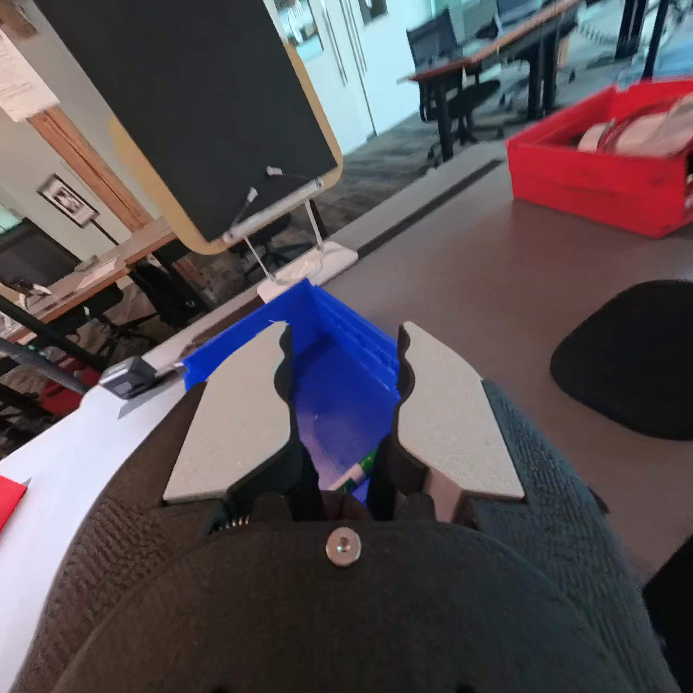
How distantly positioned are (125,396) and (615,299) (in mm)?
787

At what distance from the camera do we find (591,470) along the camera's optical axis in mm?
239

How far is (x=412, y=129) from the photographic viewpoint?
4069 mm

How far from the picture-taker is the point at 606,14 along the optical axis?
11.870ft

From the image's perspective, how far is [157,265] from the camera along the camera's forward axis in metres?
2.044

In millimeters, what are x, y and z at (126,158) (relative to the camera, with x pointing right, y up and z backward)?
(-341, 292, -450)

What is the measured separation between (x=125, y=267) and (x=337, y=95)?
14.051 feet

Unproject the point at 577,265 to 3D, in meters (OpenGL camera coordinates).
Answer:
(0.311, 0.109, -0.392)

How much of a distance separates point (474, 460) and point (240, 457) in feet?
0.179

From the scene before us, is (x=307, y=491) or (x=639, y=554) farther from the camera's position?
(x=307, y=491)

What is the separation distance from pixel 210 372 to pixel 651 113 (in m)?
0.728

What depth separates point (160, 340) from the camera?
236.2 cm

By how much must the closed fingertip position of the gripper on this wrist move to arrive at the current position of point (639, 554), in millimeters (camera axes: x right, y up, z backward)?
(201, -152, -55)

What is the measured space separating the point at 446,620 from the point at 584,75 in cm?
467.3

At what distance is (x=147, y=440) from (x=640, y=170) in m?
0.532

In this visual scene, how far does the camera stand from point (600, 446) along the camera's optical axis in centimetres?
24.7

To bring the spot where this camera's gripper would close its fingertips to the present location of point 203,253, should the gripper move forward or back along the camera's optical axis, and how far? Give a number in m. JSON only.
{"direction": "forward", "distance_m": 0.385}

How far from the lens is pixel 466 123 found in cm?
267.2

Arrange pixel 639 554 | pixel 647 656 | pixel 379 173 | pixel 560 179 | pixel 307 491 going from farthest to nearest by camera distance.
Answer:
pixel 379 173, pixel 560 179, pixel 307 491, pixel 639 554, pixel 647 656

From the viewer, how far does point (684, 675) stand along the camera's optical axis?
163 mm

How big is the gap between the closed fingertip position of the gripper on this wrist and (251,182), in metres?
0.498

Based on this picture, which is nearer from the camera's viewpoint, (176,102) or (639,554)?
(639,554)

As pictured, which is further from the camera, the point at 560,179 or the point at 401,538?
the point at 560,179

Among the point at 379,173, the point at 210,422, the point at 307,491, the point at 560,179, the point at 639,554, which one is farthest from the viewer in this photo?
the point at 379,173

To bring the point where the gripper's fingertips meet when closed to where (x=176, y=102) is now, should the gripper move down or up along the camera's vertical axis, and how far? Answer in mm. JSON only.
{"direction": "up", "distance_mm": 370}

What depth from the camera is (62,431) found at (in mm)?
620

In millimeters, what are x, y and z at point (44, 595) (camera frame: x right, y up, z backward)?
(-375, -309, -361)
